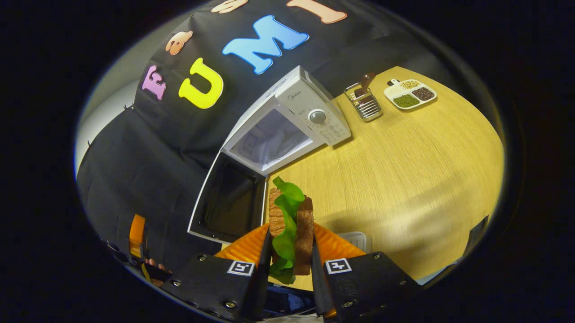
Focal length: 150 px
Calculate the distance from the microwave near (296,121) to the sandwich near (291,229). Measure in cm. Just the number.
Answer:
32.7
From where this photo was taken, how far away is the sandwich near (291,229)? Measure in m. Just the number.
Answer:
0.108
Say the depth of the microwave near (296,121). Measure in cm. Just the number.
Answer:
37.1
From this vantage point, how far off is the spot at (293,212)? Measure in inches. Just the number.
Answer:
4.7
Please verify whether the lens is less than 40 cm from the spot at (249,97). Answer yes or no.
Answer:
no
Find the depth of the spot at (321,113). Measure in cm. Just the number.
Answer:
33.1
